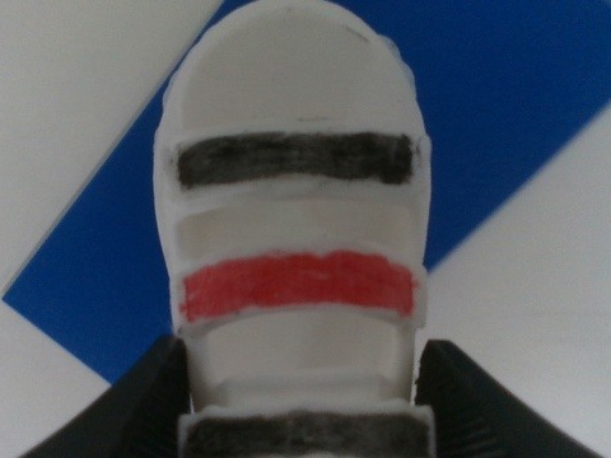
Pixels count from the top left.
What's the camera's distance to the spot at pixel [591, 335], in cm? 18.9 centimetres
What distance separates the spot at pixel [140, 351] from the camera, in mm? 199 millimetres
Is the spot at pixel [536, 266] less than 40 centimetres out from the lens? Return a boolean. True
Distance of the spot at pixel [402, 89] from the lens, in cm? 16.9 centimetres
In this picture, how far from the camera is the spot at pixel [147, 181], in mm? 181 millimetres
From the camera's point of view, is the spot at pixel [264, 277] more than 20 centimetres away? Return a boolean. False
